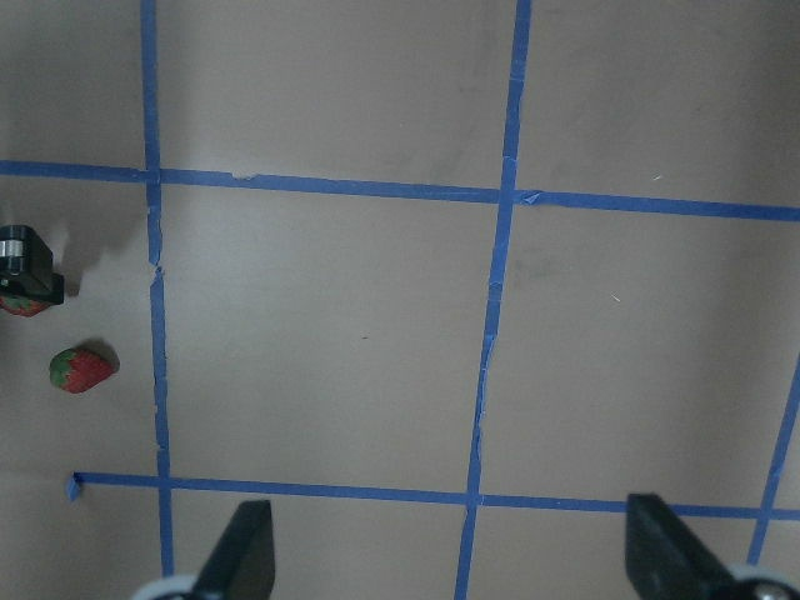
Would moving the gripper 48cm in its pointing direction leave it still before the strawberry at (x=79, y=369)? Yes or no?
no
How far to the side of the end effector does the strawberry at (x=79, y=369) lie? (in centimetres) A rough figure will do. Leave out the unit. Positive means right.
-24
